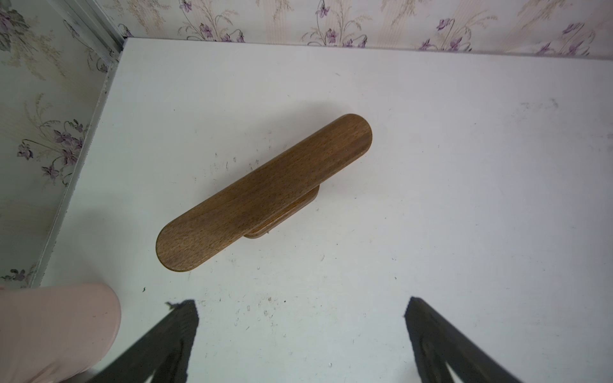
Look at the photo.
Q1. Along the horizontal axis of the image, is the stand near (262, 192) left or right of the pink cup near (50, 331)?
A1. Right

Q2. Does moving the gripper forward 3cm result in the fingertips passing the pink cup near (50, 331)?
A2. No

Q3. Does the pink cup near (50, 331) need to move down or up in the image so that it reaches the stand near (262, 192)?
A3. Up

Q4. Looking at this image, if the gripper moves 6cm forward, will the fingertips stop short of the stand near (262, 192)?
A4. Yes

